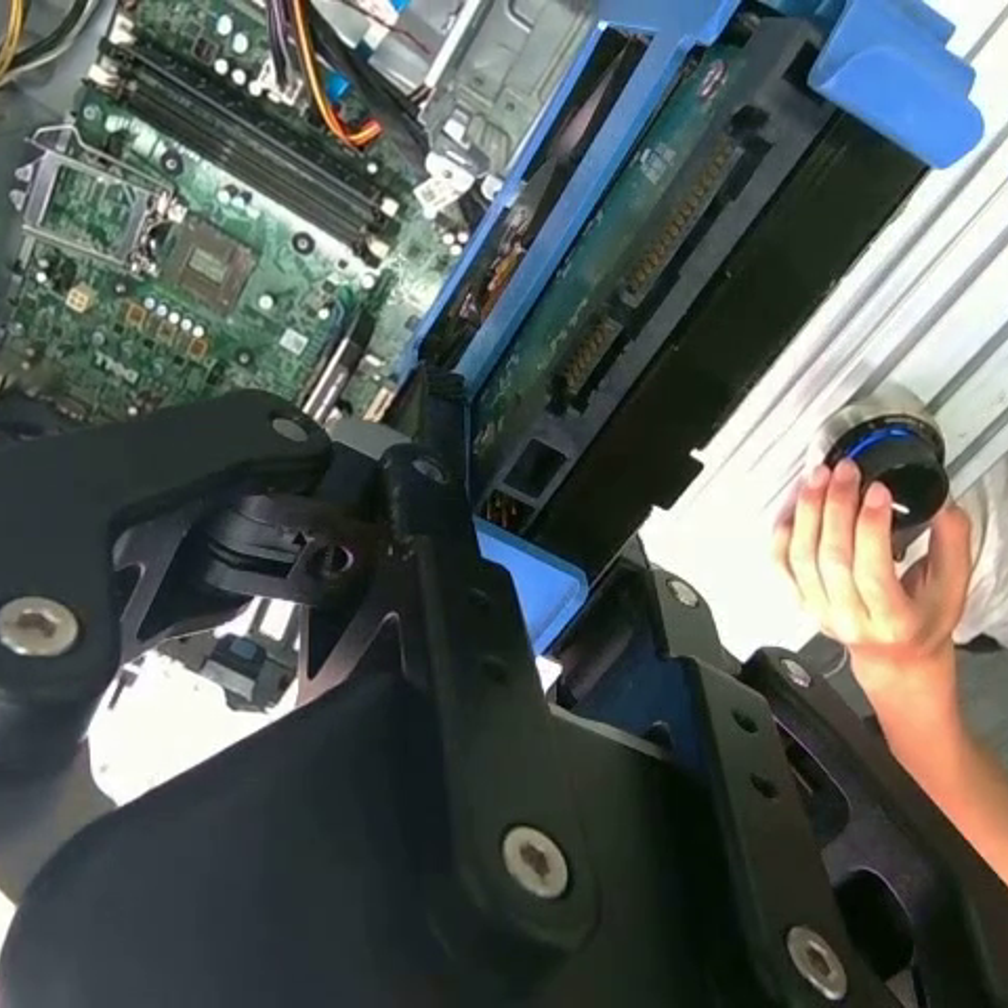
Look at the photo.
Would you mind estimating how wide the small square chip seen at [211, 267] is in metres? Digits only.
0.042

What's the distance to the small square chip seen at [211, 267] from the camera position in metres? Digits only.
0.441

